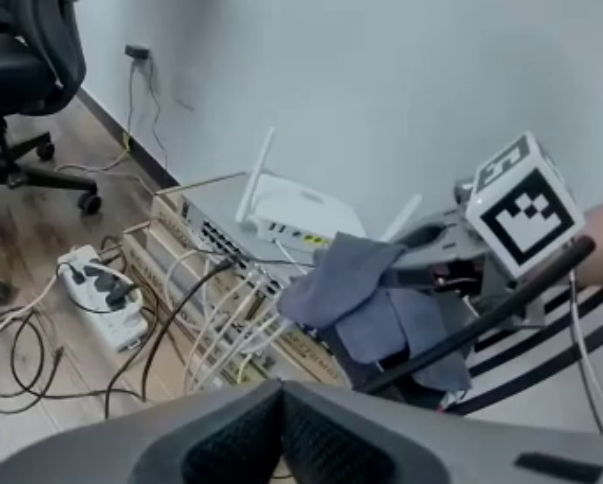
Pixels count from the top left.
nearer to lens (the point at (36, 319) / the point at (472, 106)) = point at (472, 106)
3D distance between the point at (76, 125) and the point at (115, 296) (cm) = 106
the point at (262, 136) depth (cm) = 57
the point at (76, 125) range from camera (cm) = 92
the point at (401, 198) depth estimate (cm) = 47
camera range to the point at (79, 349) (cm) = 44
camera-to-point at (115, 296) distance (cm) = 41
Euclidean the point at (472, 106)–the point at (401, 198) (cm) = 19
